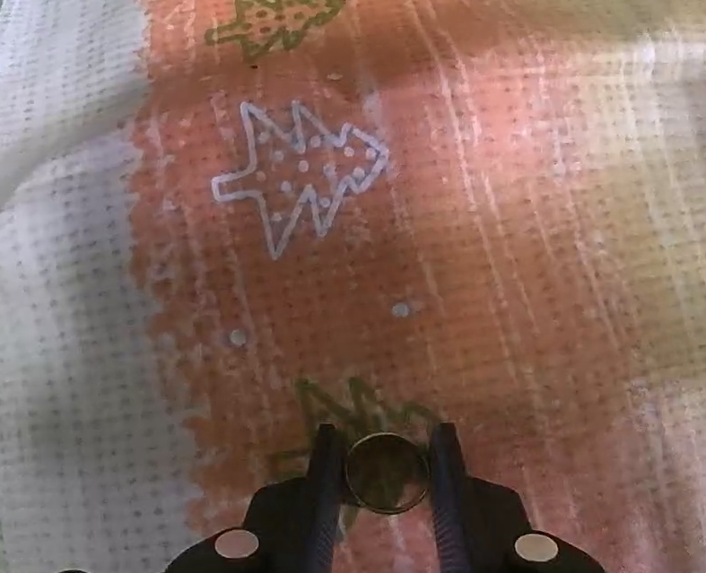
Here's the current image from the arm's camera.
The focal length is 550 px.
i need the depth for point x=139, y=518
Answer in cm. Digits only.
11.3
i need the depth for point x=645, y=134
Answer in cm. Digits only.
13.0
i need the depth for point x=700, y=255
Answer in cm. Digits only.
12.5
i need the depth for point x=92, y=65
Answer in cm. Digits only.
14.9
i need the depth for point x=297, y=461
Answer in cm. Digits only.
11.9
i need the depth for point x=639, y=164
Answer in cm. Digits only.
13.0
What is the distance between the camera and point x=199, y=268 in cm? Digits only.
12.8
